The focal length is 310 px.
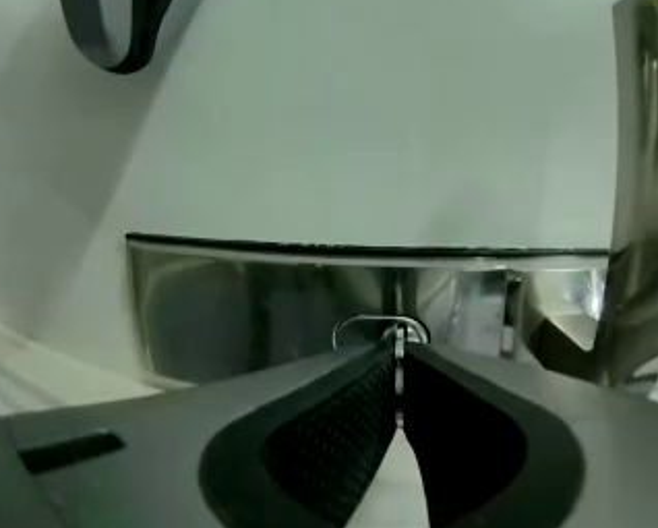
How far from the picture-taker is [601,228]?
110mm

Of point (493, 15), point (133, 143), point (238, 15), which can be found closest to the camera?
point (493, 15)

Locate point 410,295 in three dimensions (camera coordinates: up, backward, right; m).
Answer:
(-0.014, -0.134, 0.035)

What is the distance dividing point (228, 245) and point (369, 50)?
10.9 centimetres

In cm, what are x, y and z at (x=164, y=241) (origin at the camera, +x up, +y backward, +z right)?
(0.9, -15.8, -8.4)

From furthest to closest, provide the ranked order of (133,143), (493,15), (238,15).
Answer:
(133,143) > (238,15) > (493,15)

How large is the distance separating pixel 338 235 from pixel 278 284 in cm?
3.6

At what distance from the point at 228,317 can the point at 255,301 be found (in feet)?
0.059

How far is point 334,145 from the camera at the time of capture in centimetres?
12.8

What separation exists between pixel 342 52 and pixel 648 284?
141 millimetres

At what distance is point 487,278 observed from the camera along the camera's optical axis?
4.92 inches

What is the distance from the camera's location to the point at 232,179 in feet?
0.466

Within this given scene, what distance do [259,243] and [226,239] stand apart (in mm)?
17

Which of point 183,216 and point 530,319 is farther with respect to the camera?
point 183,216

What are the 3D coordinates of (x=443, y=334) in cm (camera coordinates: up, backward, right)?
(-3.3, -13.4, 5.0)

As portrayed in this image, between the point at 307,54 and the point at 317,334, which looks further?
the point at 317,334

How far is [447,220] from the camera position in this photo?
0.125 meters

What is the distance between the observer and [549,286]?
0.392 feet

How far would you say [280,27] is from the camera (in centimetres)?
11.8

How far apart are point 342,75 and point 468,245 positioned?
9.2 cm

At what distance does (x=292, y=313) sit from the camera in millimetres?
148

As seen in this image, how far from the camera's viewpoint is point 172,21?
12.9cm
